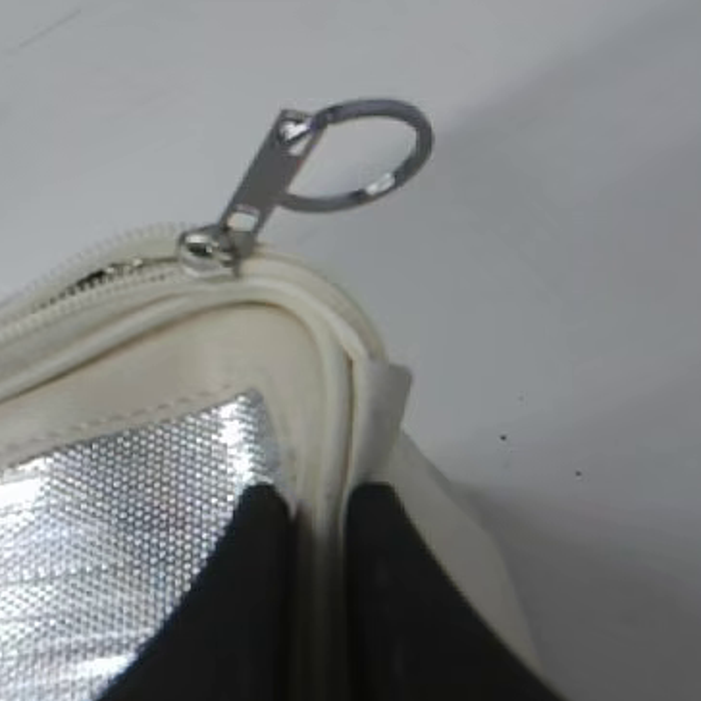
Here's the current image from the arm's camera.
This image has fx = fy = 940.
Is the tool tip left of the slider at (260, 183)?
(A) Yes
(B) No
B
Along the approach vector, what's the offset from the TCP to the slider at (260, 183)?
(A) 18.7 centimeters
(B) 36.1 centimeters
A
